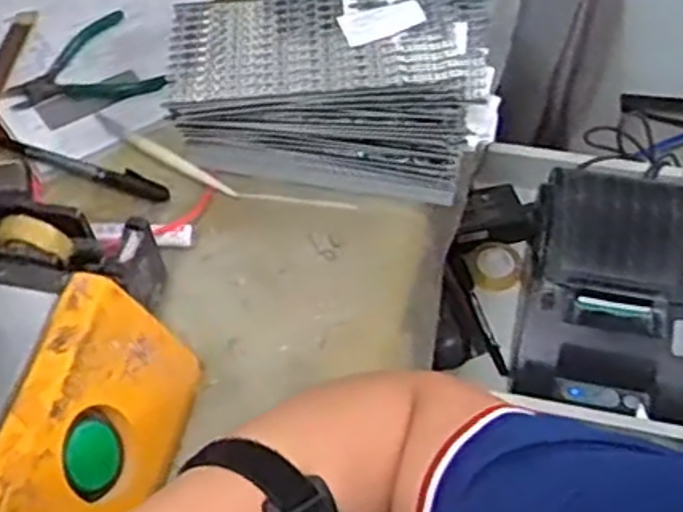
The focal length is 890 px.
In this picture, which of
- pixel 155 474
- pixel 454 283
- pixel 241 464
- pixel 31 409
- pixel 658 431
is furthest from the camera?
pixel 454 283

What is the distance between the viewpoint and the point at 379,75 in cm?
60.1

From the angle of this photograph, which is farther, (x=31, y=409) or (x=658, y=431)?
(x=658, y=431)

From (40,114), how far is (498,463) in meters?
0.472

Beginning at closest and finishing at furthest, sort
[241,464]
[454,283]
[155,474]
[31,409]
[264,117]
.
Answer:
1. [241,464]
2. [31,409]
3. [155,474]
4. [264,117]
5. [454,283]

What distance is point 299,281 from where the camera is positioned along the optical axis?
58.9cm

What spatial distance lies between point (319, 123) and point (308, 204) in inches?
2.26

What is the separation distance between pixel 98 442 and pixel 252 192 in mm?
238

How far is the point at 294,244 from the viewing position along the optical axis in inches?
23.80

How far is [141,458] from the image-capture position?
1.565 feet

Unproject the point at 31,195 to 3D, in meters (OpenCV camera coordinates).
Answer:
(-0.223, -0.044, 0.636)

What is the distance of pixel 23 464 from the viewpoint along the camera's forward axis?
1.374ft

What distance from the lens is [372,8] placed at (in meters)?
0.642

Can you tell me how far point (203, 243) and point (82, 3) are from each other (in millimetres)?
310

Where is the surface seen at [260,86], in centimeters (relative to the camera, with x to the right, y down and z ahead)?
(-5.4, -11.4, 59.8)

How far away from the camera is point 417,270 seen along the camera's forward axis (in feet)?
1.962

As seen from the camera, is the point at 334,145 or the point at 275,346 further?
the point at 334,145

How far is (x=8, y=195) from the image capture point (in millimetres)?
636

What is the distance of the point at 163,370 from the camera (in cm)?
50.4

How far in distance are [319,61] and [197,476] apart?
1.128 feet

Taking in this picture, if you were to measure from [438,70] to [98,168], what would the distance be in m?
0.252

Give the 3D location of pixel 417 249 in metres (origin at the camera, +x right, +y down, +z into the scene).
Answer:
(0.051, -0.004, 0.603)

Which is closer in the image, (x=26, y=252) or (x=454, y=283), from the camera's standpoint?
(x=26, y=252)
